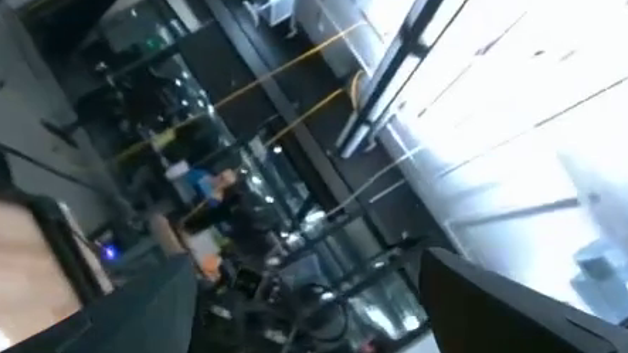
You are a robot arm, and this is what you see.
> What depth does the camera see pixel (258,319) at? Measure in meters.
0.607 m
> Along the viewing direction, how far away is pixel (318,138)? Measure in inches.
189.8 in
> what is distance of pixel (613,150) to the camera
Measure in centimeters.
282.6 cm
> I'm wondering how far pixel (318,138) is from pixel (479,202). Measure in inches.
65.5 in
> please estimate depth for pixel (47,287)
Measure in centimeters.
63.6 cm
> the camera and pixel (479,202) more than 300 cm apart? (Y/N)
Y
